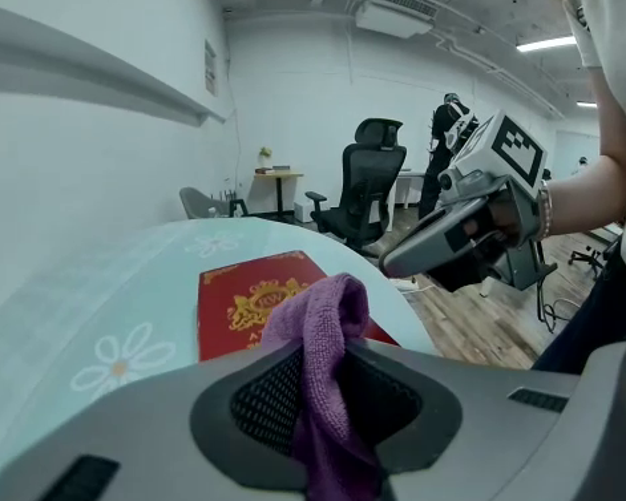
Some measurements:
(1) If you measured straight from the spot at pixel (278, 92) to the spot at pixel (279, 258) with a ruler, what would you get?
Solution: 2.86m
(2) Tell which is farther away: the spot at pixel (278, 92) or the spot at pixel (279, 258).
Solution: the spot at pixel (278, 92)
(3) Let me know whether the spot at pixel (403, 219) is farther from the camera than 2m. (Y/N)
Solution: Y
